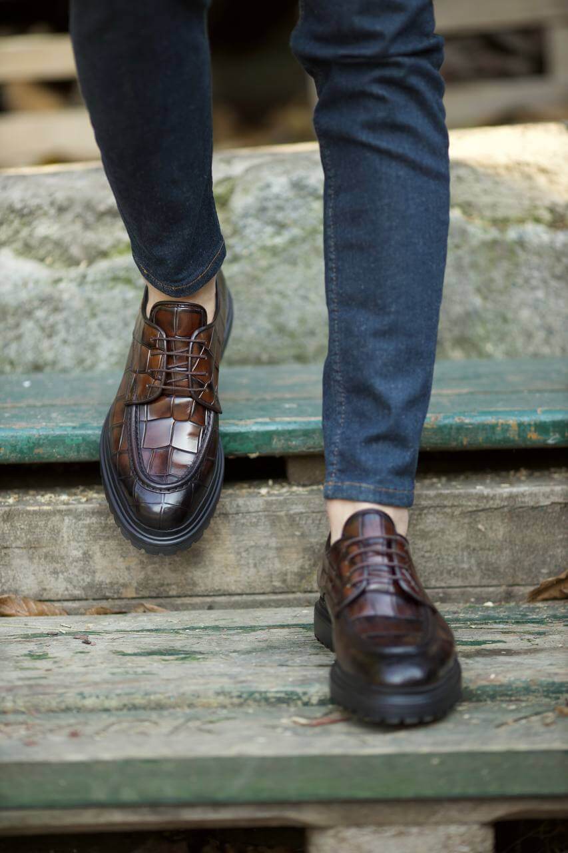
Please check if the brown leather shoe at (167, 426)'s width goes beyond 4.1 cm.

yep

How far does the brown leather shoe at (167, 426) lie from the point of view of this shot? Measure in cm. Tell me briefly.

I'd estimate 105.0 cm.

